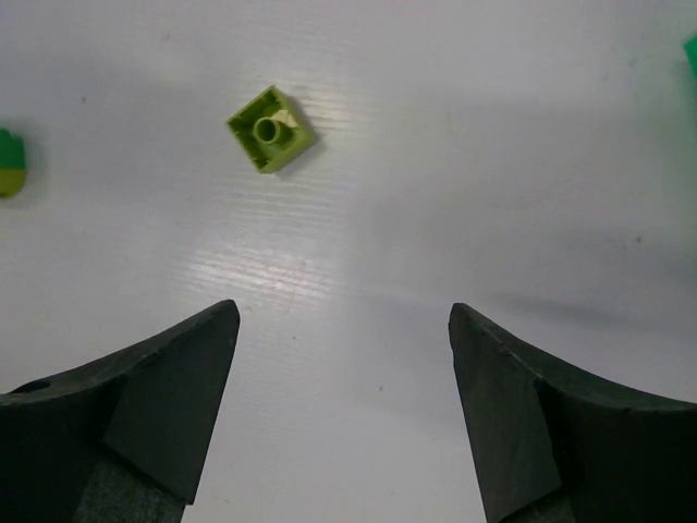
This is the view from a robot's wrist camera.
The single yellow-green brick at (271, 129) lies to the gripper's left.
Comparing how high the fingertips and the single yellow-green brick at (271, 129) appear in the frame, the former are lower.
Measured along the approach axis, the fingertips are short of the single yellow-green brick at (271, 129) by 115 mm.
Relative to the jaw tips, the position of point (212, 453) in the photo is lower.
